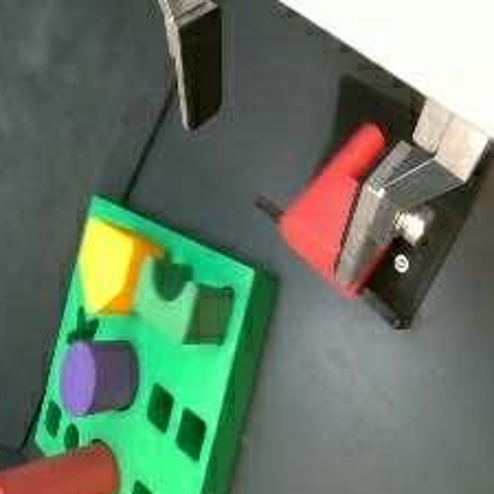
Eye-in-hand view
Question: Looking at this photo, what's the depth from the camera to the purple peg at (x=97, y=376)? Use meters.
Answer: ~0.29 meters

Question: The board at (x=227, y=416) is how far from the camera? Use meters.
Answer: ~0.30 meters

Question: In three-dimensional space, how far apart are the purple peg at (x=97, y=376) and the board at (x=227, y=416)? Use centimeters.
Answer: ~11 centimeters

